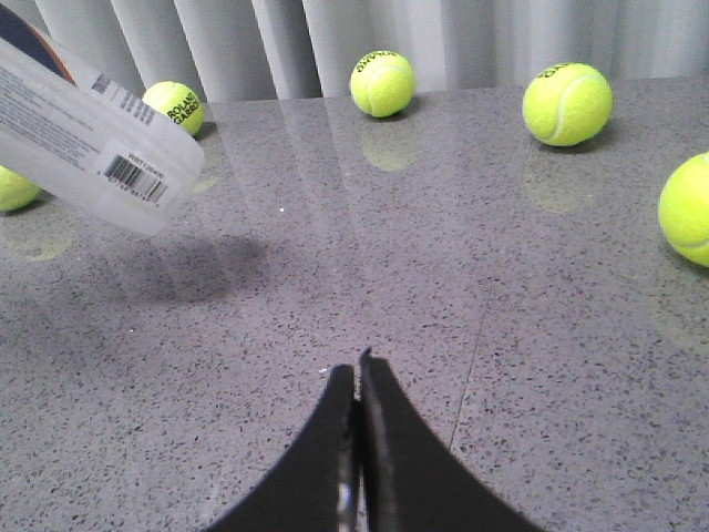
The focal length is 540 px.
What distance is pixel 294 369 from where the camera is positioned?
31.1cm

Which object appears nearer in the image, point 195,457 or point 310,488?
point 310,488

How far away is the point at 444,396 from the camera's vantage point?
27.6 cm

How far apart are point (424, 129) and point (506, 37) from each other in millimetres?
162

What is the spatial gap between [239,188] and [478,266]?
0.838 feet

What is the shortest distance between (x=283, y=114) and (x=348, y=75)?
0.320 ft

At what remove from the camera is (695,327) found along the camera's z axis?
282 millimetres

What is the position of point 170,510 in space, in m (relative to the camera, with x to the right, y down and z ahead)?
(-0.083, 0.118, 0.253)

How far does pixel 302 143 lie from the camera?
0.575m

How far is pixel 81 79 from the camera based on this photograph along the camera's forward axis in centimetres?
29.7

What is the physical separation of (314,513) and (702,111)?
52.8cm

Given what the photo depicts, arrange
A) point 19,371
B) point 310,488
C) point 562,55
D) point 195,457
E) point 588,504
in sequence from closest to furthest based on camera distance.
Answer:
point 310,488
point 588,504
point 195,457
point 19,371
point 562,55

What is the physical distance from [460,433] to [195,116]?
1.620 ft

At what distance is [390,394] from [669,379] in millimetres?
221

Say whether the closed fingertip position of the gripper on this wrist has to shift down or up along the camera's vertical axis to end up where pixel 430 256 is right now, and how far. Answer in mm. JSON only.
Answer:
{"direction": "up", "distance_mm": 30}

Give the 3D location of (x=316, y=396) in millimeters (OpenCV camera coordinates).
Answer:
(-19, 76, 292)

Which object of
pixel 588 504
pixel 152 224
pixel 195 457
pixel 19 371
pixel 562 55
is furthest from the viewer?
pixel 562 55

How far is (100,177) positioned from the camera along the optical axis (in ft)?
1.023

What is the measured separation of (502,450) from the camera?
0.247 m

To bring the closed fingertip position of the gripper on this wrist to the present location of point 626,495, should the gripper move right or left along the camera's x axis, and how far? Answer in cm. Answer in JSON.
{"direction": "right", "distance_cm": 10.7}

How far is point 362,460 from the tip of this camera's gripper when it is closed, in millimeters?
25

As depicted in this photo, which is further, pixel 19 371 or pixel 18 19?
pixel 19 371

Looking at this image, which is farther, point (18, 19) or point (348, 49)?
point (348, 49)

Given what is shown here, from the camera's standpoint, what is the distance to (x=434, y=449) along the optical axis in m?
0.079

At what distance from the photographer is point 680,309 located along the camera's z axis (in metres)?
0.294

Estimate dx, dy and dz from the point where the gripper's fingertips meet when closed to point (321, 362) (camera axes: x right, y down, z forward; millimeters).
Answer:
(-20, 31, 194)

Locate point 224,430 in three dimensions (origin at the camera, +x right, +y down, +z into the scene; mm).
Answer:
(-66, 92, 285)
